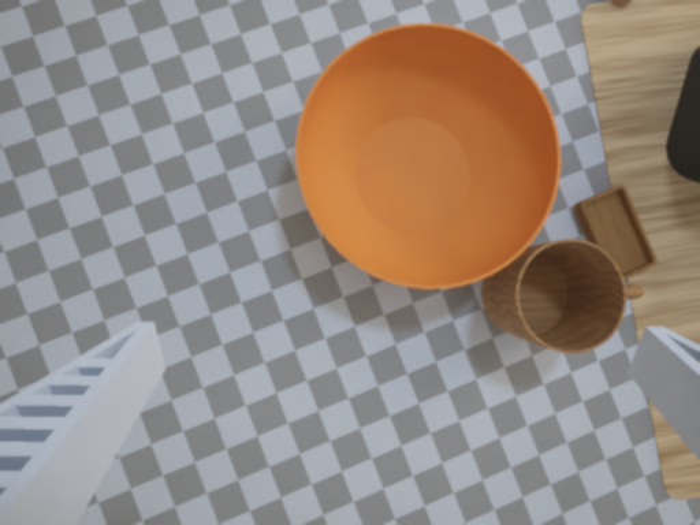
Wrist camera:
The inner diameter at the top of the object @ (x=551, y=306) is 7.6 centimeters.
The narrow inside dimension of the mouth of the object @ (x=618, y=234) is 3.7 centimeters.
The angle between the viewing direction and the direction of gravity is 5 deg.
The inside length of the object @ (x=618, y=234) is 6.9 centimeters.
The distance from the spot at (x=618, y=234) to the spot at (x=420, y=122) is 19.8 centimeters.
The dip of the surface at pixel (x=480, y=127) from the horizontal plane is 36 deg.
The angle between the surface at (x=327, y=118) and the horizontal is 51 deg.
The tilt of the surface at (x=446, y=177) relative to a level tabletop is 0 deg.
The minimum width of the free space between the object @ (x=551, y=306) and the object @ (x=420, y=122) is 0.5 centimeters.
